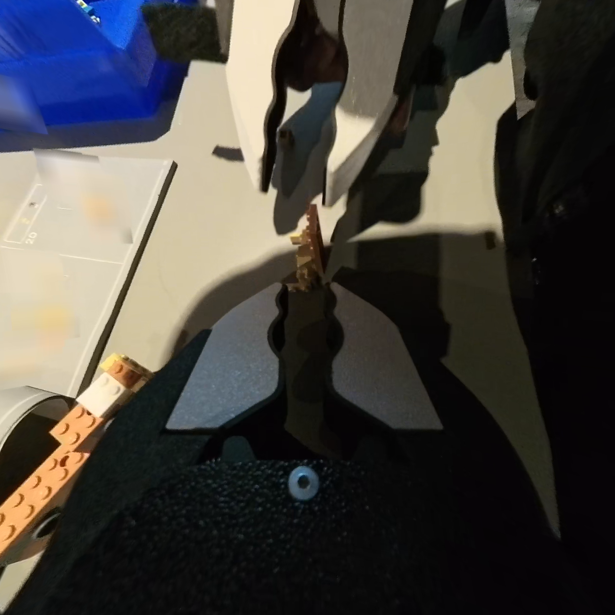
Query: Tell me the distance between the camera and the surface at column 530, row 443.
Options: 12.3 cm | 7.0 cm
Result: 12.3 cm
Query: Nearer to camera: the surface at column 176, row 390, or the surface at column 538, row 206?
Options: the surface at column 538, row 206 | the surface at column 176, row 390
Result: the surface at column 176, row 390
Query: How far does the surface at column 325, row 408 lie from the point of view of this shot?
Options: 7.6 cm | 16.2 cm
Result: 7.6 cm
